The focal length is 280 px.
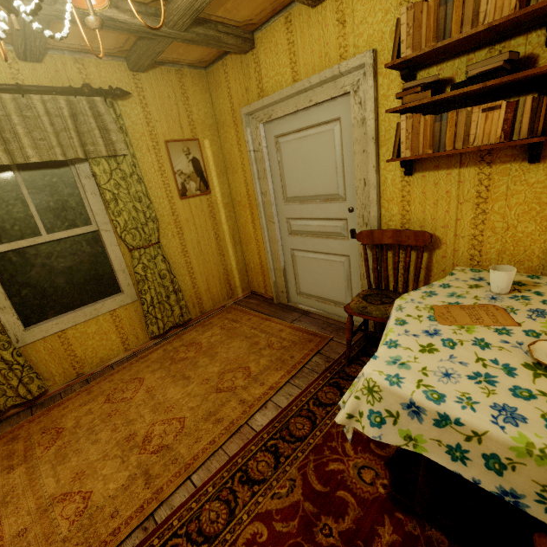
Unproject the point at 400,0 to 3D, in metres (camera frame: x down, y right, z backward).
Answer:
(-1.73, 0.80, -1.75)

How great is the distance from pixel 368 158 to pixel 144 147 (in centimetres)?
226

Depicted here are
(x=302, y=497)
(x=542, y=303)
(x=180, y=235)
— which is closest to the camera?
(x=542, y=303)

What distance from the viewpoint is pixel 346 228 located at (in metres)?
2.70

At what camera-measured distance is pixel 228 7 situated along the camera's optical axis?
7.11 ft

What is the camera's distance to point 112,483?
175cm

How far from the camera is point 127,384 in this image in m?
2.64

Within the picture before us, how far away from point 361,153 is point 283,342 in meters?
1.91

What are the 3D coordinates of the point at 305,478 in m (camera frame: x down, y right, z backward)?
(1.19, 0.18, -1.60)

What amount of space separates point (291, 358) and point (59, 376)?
2.27m

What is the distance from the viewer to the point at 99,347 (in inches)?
114

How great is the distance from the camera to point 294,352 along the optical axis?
269 centimetres

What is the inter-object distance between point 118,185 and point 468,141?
2849 mm

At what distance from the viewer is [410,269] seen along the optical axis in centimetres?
231

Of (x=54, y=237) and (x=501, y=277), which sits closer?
(x=501, y=277)

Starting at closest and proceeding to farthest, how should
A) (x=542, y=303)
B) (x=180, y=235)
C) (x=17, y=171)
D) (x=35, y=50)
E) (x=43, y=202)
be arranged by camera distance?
(x=542, y=303) < (x=35, y=50) < (x=17, y=171) < (x=43, y=202) < (x=180, y=235)

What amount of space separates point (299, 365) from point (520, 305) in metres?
1.65

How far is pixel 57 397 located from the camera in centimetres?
265

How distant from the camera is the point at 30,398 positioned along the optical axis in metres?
2.46

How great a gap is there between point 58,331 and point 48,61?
2.36 metres

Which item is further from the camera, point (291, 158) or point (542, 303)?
point (291, 158)

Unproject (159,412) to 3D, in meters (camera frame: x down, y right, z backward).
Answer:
(1.13, -0.92, -2.25)

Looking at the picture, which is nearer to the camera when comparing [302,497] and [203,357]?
[302,497]
